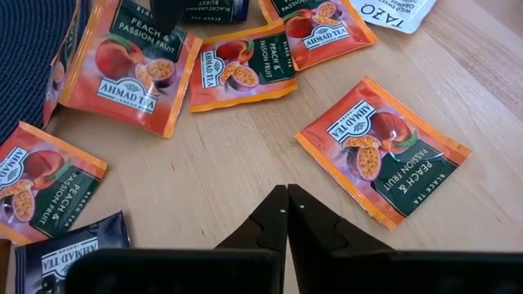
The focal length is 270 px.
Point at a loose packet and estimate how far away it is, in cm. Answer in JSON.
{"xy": [382, 153], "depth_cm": 15.3}
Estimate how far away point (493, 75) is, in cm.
16.9
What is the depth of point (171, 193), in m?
0.164
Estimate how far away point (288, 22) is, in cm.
19.9
